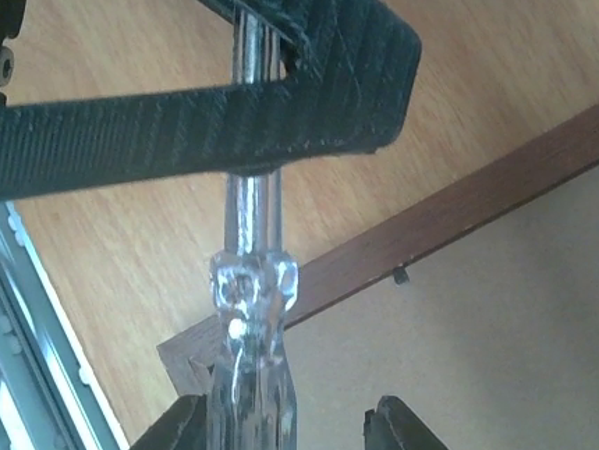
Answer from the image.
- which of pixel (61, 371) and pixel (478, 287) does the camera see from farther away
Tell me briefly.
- Pixel (61, 371), by depth.
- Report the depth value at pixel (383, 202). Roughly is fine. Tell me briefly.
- Approximately 20 cm.
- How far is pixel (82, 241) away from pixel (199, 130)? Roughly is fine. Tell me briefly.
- ~18 cm
